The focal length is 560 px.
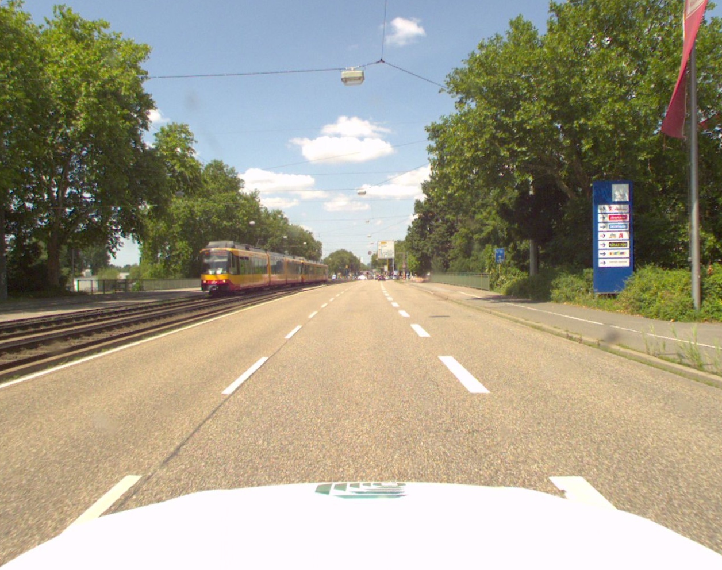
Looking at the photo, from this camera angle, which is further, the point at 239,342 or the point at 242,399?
the point at 239,342

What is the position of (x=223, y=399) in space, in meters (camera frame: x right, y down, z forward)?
(-1.63, 1.34, 6.61)

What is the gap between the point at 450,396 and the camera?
6888 mm

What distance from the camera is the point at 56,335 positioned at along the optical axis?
586 inches

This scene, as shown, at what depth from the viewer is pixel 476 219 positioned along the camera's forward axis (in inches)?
2517

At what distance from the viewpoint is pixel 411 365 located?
357 inches

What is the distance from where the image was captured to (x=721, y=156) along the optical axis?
2310 centimetres

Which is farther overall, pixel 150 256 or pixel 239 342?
pixel 150 256

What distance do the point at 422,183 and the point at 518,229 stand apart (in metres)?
49.9

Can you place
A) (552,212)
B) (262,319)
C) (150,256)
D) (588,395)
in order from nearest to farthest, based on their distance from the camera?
(588,395) < (262,319) < (552,212) < (150,256)

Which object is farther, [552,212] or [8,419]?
[552,212]

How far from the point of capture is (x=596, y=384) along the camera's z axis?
7.48 m

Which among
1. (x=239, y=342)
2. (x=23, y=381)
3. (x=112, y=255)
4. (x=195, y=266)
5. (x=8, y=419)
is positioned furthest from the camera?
(x=195, y=266)

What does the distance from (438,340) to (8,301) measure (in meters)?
31.1

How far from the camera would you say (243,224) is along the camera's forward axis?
73.6 m

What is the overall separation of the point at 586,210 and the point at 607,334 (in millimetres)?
13694

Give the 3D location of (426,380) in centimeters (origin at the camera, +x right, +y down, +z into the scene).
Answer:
(90, 129, 774)

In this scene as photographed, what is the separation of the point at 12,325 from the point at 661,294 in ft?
66.1

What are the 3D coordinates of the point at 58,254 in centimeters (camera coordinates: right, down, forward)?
(-2217, -221, 4041)

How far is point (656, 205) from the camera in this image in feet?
76.1

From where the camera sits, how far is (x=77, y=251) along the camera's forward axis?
43095 millimetres

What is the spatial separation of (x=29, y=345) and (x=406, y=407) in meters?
10.4

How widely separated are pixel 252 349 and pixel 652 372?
22.9ft
